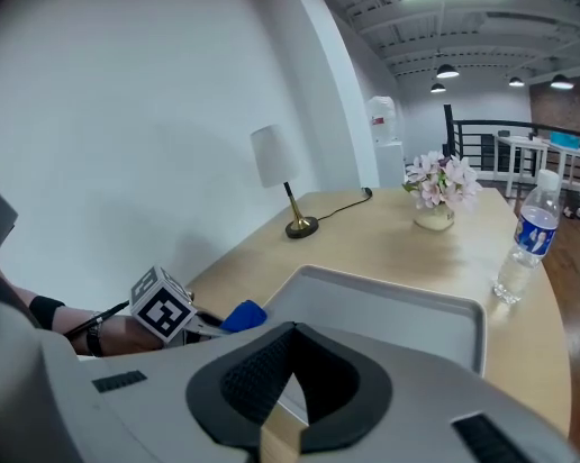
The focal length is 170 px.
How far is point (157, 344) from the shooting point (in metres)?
0.174

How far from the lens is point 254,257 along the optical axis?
608mm

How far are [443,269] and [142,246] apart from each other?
2.880 ft

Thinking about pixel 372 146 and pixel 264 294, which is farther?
pixel 372 146

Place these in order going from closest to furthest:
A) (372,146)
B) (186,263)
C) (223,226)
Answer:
(186,263), (223,226), (372,146)

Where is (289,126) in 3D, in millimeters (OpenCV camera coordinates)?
(-7, -664, 980)

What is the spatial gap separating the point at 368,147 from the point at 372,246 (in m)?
1.191

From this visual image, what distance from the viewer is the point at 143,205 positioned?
488 millimetres

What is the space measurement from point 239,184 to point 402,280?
2.415 ft

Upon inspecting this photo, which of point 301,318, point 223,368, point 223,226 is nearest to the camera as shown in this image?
point 223,368

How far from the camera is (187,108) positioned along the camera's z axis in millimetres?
552

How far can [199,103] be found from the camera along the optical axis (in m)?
0.583

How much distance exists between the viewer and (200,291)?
20.93 inches

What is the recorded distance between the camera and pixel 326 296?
0.335 meters

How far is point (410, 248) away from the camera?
1.227 ft

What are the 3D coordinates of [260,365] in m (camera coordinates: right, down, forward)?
(-0.015, 0.065, 0.069)

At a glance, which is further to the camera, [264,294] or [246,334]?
[264,294]

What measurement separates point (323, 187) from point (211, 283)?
41.29 inches

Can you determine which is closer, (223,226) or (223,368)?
(223,368)

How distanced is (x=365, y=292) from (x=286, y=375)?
0.268 m

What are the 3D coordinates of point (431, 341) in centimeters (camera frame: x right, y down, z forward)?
(21.1, 16.3, 17.8)

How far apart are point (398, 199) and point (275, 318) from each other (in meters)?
0.638

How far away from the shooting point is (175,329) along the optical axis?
18.2 cm
